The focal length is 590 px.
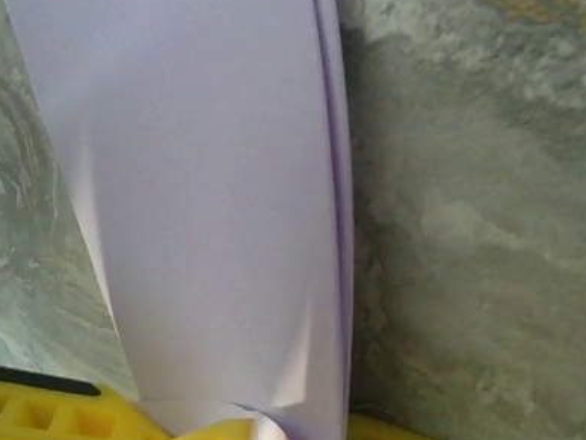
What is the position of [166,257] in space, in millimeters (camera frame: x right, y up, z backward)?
(-26, -8, -122)

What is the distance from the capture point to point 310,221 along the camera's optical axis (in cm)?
8.7

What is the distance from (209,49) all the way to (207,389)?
2.75 inches

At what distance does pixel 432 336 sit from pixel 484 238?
16mm

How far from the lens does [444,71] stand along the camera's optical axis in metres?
0.07

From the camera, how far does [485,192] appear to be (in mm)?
66

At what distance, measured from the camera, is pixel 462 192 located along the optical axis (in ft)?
0.22

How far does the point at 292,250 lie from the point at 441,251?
0.03m

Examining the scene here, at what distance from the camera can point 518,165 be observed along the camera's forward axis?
0.204ft

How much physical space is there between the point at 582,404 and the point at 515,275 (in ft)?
0.05

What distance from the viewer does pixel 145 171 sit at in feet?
0.39

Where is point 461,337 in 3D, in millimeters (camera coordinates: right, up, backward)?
(21, -15, -73)

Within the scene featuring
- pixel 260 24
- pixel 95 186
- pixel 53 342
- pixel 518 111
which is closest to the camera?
pixel 518 111

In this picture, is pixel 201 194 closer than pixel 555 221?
No

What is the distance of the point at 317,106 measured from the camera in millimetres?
80

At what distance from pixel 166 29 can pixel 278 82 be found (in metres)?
0.03

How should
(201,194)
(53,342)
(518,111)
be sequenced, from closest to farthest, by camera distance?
(518,111)
(201,194)
(53,342)

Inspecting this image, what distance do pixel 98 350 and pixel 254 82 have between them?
0.11m

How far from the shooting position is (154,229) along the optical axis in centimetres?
12.2

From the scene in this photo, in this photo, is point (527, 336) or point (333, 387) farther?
point (333, 387)

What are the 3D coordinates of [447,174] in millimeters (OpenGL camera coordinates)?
(18, 5, -69)

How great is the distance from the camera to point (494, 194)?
65 mm

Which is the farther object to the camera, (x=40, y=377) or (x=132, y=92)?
(x=40, y=377)
